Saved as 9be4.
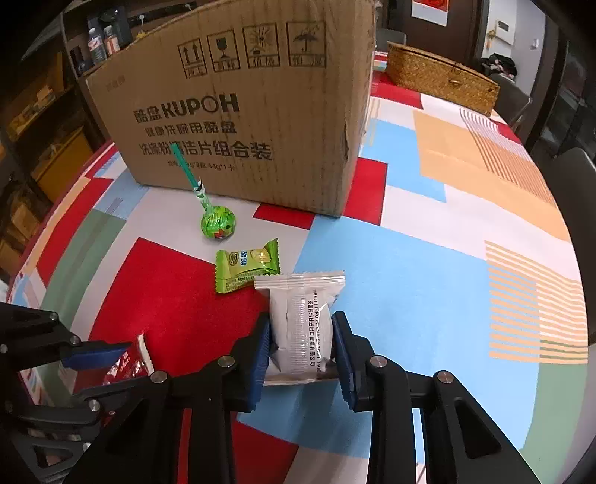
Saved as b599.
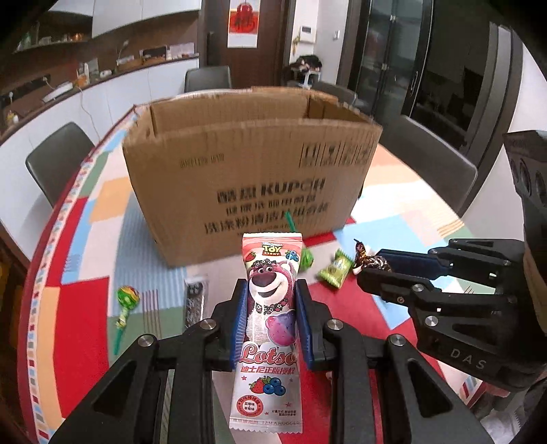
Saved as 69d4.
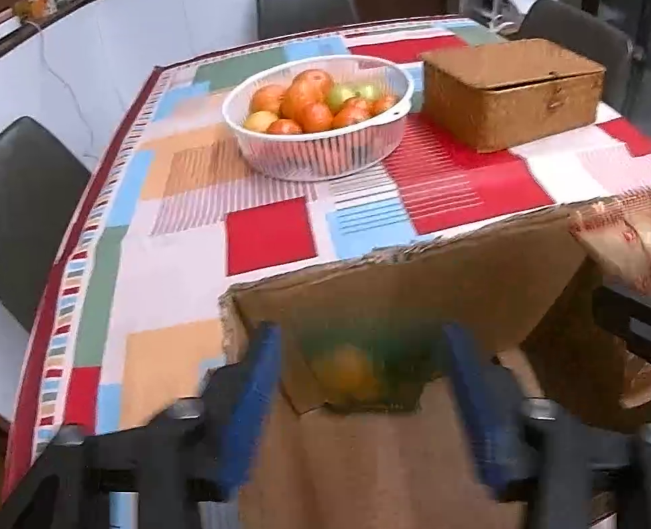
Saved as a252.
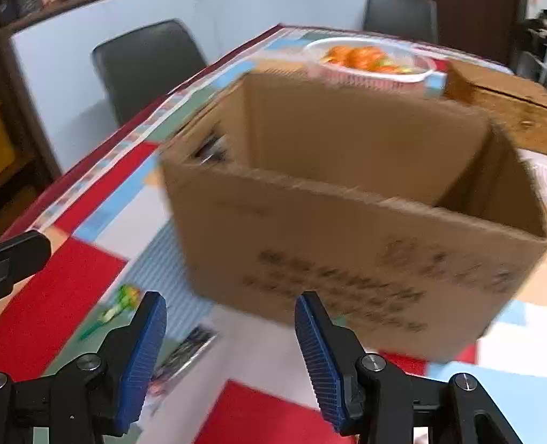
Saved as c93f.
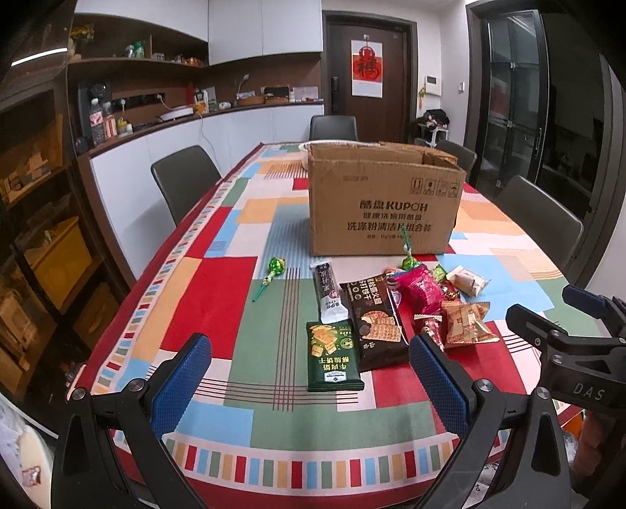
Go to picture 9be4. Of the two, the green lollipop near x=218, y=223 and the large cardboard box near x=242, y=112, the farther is the green lollipop.
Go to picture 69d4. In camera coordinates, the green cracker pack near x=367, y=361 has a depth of 9.8 inches.
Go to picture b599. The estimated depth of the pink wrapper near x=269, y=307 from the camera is 4.3 inches.
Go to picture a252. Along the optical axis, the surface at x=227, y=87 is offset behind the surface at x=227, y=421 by 1.8 inches.
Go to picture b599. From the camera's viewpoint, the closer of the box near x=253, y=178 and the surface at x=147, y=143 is the surface at x=147, y=143.
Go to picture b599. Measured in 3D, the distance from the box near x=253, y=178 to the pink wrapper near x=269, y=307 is 4.0 inches.
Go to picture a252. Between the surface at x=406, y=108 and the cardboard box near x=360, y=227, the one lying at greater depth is the surface at x=406, y=108.
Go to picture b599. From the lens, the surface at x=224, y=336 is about 3.0 inches away.
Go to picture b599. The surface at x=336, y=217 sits 9.8 inches from the camera.
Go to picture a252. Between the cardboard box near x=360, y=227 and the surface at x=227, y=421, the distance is 6.5 inches.
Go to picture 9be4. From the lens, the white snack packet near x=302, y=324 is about 3.9 inches away.
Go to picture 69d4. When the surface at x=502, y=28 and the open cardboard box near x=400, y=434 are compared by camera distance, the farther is the surface at x=502, y=28.
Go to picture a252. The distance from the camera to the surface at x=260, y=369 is 9.3 inches.
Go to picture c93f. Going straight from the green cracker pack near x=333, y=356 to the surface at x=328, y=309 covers 2.5 inches.
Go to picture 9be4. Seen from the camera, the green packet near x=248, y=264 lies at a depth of 5.4 inches.
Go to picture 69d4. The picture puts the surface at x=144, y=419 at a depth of 12.1 inches.
